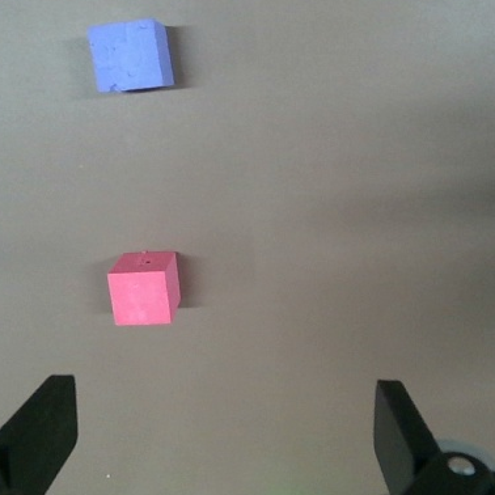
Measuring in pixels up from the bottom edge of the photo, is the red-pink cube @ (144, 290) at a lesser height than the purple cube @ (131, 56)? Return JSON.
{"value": "yes"}
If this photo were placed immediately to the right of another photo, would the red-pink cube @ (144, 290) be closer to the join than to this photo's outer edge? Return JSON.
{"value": "yes"}
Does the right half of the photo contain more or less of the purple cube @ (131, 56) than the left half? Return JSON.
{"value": "less"}
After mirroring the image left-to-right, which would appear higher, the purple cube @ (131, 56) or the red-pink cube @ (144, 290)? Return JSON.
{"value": "the purple cube"}
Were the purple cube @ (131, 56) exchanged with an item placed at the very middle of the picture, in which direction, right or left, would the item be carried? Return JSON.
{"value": "left"}
